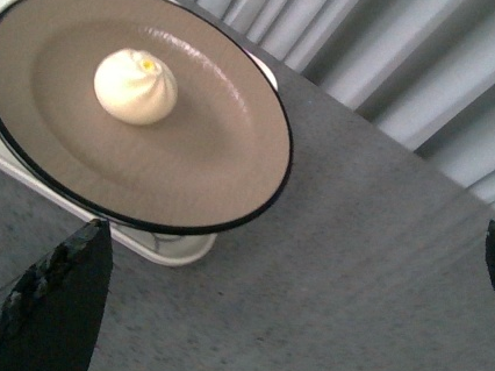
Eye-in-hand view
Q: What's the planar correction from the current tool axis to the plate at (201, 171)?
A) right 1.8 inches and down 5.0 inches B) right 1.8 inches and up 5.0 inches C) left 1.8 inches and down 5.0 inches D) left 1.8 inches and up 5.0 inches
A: C
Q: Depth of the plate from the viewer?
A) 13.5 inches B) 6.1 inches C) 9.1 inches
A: A
